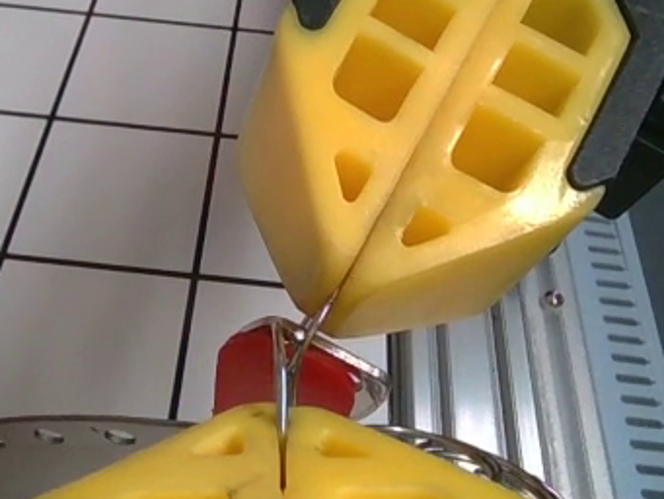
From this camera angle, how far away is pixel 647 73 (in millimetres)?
112

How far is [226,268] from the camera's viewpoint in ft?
1.31

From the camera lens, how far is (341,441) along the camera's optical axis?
85 millimetres

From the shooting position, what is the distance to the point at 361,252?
3.92 inches

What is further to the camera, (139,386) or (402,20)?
(139,386)

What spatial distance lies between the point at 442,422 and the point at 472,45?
11.21 inches

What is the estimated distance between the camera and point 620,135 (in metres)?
0.11

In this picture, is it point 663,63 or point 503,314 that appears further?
point 503,314

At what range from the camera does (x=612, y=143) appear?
108 mm

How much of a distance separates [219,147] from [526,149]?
1.160 feet

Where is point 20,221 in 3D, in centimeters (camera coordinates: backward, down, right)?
(-39.7, -1.5, -16.5)

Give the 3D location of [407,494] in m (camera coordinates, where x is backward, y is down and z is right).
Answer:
(-0.075, 0.023, 0.007)

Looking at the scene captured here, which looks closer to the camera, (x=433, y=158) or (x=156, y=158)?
(x=433, y=158)

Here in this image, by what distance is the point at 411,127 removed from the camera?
0.10 metres

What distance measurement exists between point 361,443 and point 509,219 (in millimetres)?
37

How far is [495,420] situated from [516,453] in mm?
17

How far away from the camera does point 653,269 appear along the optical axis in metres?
0.44

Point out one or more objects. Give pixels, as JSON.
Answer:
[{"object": "tiny red-headed key", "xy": [250, 373]}]
